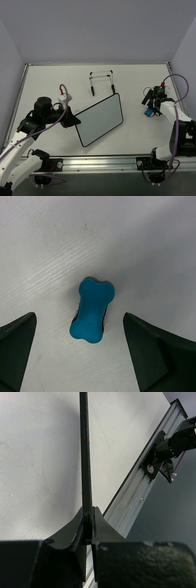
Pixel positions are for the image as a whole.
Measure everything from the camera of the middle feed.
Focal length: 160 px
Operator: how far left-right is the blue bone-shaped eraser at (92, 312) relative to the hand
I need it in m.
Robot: Roughly 0.017 m to the right.
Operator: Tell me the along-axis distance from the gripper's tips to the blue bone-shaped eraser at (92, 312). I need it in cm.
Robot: Approx. 1.4 cm.
